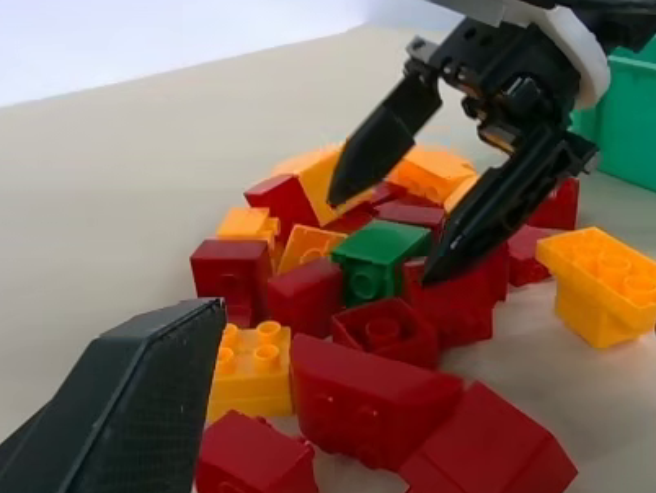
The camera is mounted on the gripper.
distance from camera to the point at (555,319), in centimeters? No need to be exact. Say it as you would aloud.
twenty-seven centimetres
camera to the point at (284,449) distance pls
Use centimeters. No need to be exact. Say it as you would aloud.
seventeen centimetres
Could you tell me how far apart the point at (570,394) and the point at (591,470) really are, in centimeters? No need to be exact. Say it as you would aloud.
four centimetres
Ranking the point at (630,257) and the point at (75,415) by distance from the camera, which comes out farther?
the point at (630,257)
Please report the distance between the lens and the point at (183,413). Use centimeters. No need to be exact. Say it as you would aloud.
eight centimetres
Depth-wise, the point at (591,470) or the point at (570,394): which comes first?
the point at (591,470)
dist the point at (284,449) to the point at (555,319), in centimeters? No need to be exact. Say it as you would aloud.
fifteen centimetres
